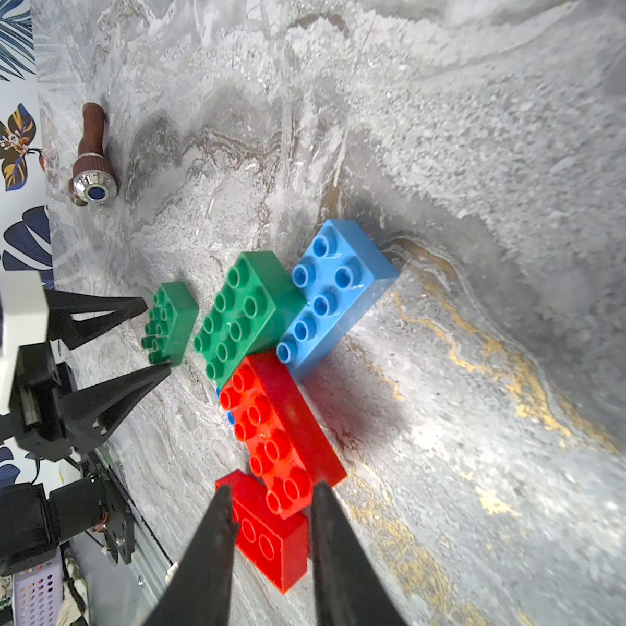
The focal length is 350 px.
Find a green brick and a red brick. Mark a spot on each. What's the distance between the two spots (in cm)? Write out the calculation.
Green brick: pixel (246, 318), depth ≈ 15.8 cm
Red brick: pixel (281, 433), depth ≈ 14.7 cm
Difference across the image ≈ 4.7 cm
Depth difference = 15.8 - 14.7 = 1.1 cm
Straight-line distance = √(difference across the image² + depth difference²) = √(4.7² + 1.1²) = 4.8 cm
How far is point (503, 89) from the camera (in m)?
0.112
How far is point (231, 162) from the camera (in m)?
0.214
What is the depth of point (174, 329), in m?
0.261
